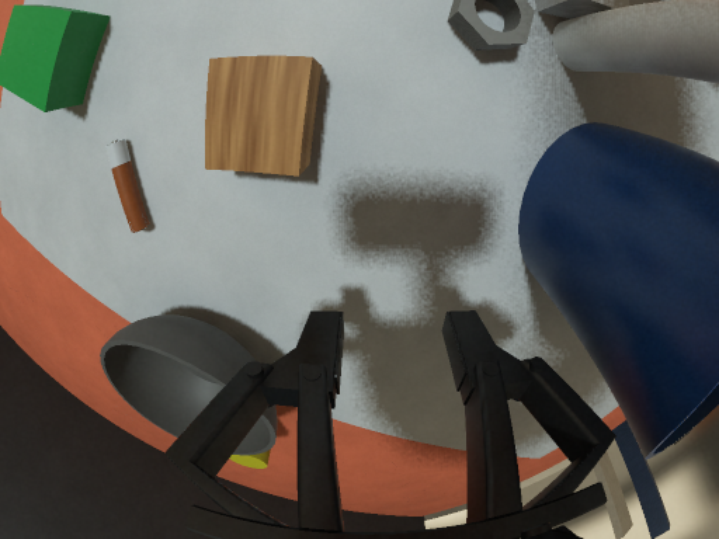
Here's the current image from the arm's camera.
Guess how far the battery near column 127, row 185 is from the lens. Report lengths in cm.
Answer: 9.7cm
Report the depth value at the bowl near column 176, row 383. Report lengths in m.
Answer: 0.163m
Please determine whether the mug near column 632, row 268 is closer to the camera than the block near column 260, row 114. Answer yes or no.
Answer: yes
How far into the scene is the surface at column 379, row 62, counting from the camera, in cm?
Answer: 8.3cm
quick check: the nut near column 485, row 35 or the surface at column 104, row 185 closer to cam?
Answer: the nut near column 485, row 35
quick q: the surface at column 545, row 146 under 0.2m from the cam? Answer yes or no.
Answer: yes
